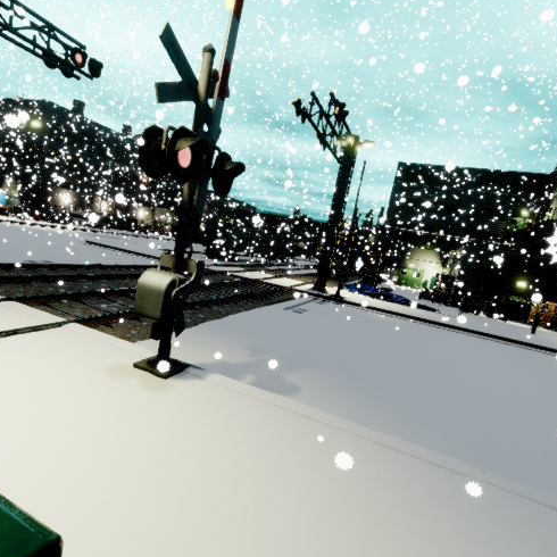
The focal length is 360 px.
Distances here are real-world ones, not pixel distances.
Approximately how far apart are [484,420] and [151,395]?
665 cm

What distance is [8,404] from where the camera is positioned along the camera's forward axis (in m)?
4.05

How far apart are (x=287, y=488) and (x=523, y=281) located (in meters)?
32.4

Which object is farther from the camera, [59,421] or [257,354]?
[257,354]

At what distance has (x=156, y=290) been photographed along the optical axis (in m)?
5.34

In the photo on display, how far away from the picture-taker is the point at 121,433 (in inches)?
156

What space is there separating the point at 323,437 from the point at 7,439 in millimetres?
3769

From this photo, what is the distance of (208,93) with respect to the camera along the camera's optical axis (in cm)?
567

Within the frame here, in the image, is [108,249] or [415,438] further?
[108,249]

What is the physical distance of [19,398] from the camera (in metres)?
4.22

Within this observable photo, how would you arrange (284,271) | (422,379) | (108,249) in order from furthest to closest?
(284,271), (108,249), (422,379)

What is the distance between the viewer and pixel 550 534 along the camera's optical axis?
396 cm

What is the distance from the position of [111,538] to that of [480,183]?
50.7 metres

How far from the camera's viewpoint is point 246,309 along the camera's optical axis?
13950 millimetres

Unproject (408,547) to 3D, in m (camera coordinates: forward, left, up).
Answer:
(3.29, -1.16, -2.44)

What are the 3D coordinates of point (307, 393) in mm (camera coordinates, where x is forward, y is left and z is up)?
(7028, -531, -2249)

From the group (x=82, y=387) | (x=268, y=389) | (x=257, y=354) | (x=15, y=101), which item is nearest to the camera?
(x=82, y=387)

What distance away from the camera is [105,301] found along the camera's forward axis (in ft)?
34.4

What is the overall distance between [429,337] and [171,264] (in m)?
13.2

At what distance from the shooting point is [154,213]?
225 feet

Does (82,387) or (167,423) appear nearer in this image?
(167,423)

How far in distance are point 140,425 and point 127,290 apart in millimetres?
8408

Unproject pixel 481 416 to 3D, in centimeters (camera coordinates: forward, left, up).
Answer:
(781, -415, -288)
